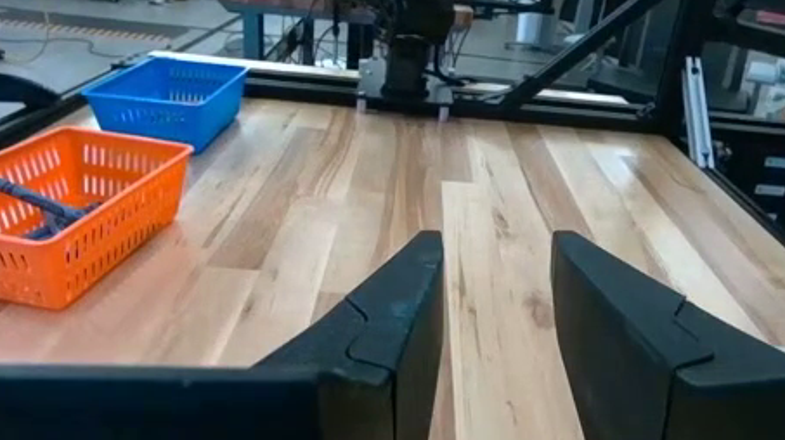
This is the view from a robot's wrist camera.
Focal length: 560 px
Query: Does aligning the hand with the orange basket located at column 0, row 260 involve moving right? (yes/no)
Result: no
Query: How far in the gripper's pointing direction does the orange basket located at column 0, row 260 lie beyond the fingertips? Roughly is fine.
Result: approx. 18 centimetres
